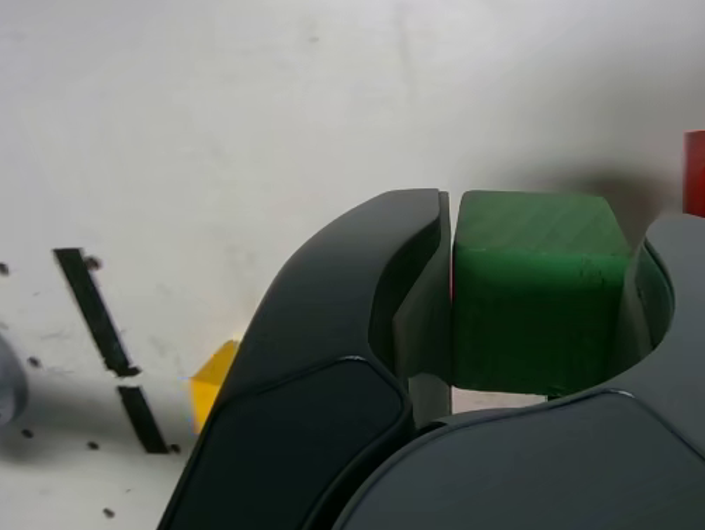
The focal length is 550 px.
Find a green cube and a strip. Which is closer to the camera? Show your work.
Green cube: pixel (539, 257), depth ~ 11.1 cm
Strip: pixel (72, 263), depth ~ 30.9 cm
Comparison: 11.1 < 30.9
Closer: green cube
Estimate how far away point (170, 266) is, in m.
0.296
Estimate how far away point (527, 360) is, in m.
0.119
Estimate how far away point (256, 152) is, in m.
0.257
